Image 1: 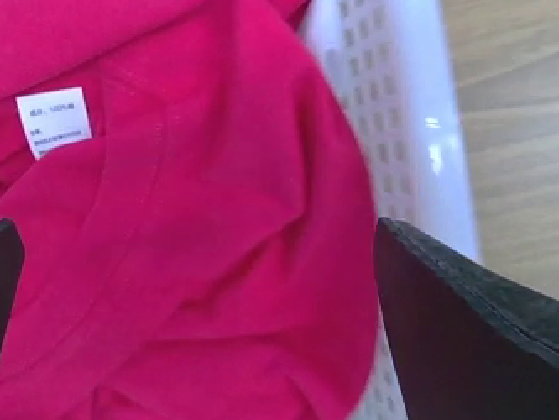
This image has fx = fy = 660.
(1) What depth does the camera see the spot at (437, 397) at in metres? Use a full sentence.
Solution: The distance from the camera to the spot at (437, 397) comes out to 0.114 m.
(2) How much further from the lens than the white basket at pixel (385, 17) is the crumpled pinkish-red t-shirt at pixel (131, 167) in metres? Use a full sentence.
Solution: Taking the white basket at pixel (385, 17) as the reference, the crumpled pinkish-red t-shirt at pixel (131, 167) is farther away by 0.040 m.
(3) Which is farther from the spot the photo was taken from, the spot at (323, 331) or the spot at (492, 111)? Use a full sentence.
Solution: Out of the spot at (323, 331) and the spot at (492, 111), the one further from the camera is the spot at (492, 111).
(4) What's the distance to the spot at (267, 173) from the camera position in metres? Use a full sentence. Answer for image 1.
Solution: From the lens, the spot at (267, 173) is about 0.228 m away.
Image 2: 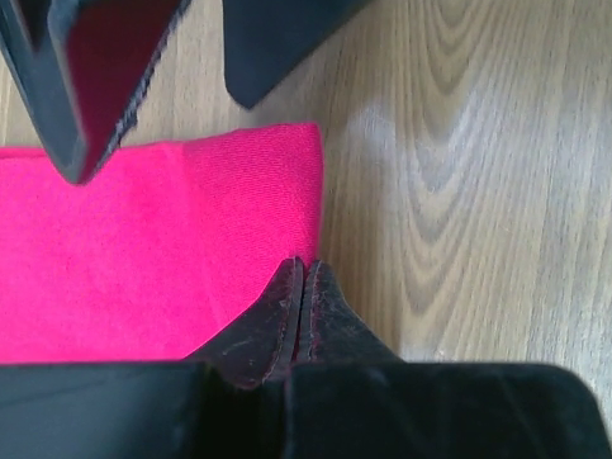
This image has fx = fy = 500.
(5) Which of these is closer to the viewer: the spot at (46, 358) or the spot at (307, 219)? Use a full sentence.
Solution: Of the spot at (46, 358) and the spot at (307, 219), the one in front from the camera's view is the spot at (307, 219).
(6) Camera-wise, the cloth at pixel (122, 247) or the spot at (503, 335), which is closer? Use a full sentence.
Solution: Of the spot at (503, 335) and the cloth at pixel (122, 247), the one nearer the lens is the spot at (503, 335).
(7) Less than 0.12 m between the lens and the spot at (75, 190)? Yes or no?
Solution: no
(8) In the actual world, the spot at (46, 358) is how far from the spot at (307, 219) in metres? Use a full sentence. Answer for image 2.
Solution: The 3D distance between the spot at (46, 358) and the spot at (307, 219) comes to 0.166 m.
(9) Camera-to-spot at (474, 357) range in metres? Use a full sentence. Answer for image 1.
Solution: In camera coordinates, the spot at (474, 357) has a depth of 0.098 m.
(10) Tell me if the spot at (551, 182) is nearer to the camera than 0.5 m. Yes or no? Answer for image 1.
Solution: yes
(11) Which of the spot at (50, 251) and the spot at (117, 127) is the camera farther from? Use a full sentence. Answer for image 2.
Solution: Between the spot at (50, 251) and the spot at (117, 127), the one lying at greater depth is the spot at (50, 251).
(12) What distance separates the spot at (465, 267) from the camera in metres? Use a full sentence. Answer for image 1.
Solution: The camera sees the spot at (465, 267) at a depth of 0.113 m.
